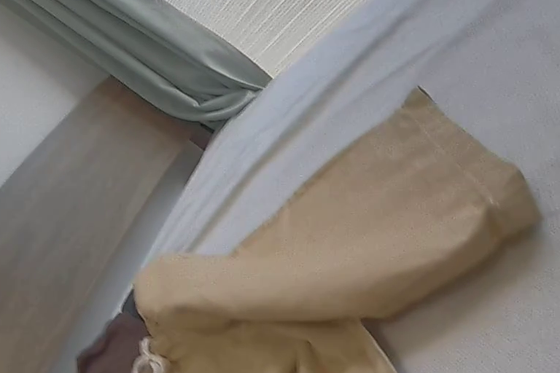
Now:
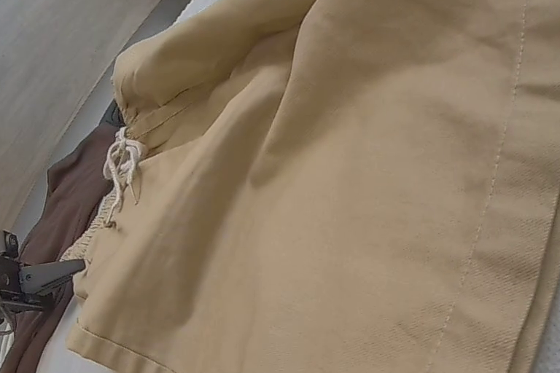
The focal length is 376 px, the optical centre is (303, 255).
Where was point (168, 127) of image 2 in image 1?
[186, 346]
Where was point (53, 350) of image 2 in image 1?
out of view
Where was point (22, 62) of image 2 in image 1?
[46, 227]
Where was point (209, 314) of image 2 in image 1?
out of view
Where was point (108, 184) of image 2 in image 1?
out of view
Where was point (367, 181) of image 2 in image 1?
out of view
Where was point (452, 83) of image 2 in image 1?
out of view
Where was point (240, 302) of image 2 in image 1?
out of view
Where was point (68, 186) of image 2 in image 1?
out of view
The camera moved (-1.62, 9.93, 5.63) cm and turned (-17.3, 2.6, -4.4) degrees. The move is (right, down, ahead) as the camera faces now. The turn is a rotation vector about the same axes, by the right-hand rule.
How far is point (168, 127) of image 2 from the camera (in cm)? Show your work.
Same point in image 1: (186, 346)
Lens distortion: too large to triangulate
Estimated depth ~ 35.6 cm
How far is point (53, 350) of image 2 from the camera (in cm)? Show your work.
Same point in image 1: out of view, so can't triangulate
Estimated depth ~ 36.9 cm
